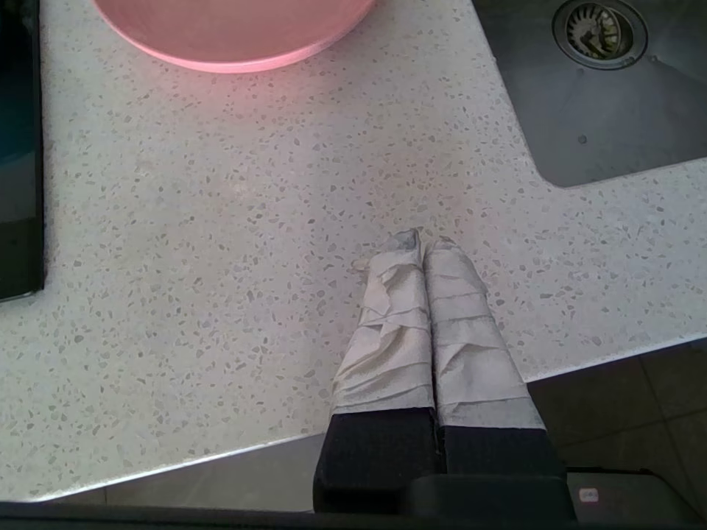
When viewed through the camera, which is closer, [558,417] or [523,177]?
[523,177]

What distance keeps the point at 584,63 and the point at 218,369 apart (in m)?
0.290

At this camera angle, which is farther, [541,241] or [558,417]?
[558,417]

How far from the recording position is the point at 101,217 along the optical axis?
287 mm

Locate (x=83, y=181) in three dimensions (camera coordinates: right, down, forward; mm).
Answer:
(-163, -51, 296)

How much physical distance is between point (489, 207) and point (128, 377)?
216 millimetres

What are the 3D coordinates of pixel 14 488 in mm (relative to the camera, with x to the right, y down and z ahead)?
(-171, 113, 245)

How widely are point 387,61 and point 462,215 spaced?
0.120 m

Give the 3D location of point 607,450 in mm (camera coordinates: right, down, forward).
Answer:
(558, 407, 1022)

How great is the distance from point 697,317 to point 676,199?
6.7 cm

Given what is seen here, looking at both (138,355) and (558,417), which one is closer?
(138,355)

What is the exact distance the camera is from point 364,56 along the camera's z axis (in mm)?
315

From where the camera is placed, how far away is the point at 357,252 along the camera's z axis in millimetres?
266

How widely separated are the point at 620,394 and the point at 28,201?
1.167 meters

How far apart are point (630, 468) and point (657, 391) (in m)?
0.190

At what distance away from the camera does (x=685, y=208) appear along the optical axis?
26.2cm

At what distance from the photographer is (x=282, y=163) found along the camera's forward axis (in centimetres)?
29.1

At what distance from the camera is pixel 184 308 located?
26.7 cm

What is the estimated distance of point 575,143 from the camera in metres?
0.279

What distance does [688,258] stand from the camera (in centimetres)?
25.4

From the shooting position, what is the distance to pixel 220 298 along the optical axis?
26.7 cm
